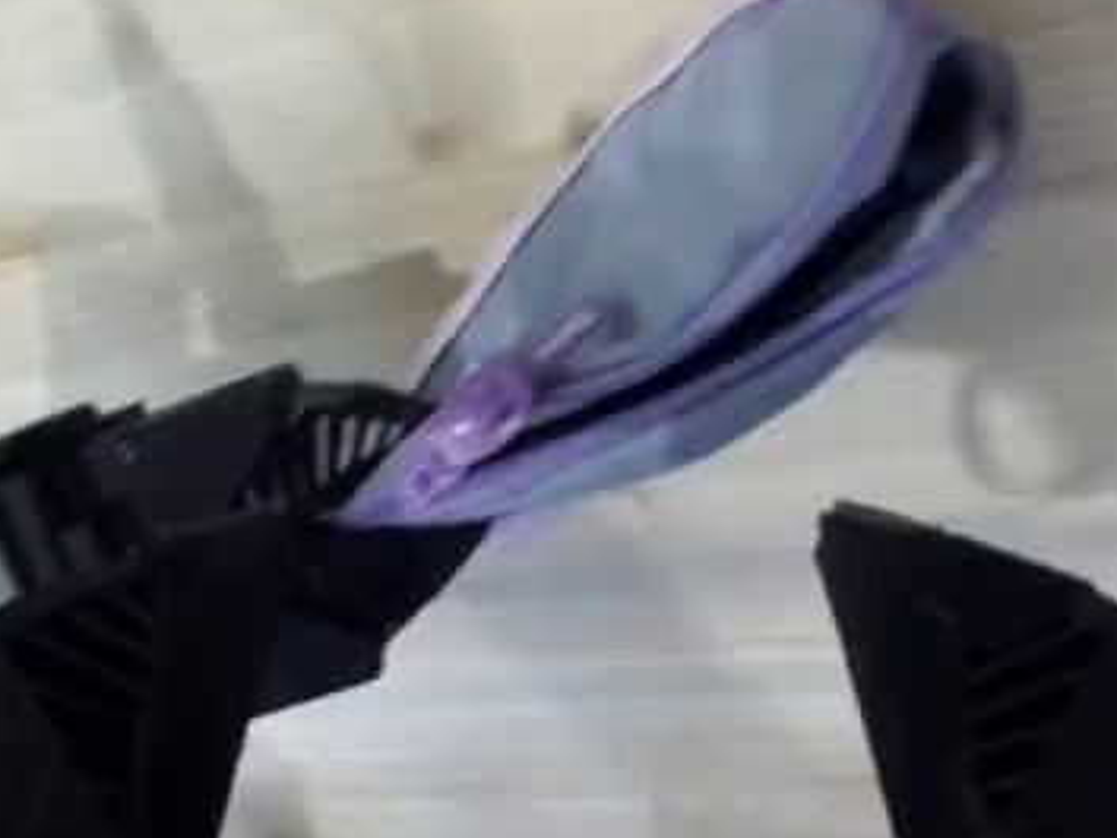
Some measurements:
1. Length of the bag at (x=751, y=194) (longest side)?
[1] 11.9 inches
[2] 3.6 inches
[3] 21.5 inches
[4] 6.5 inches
[4] 6.5 inches
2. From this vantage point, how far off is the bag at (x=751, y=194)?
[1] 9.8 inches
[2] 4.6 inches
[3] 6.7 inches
[1] 9.8 inches
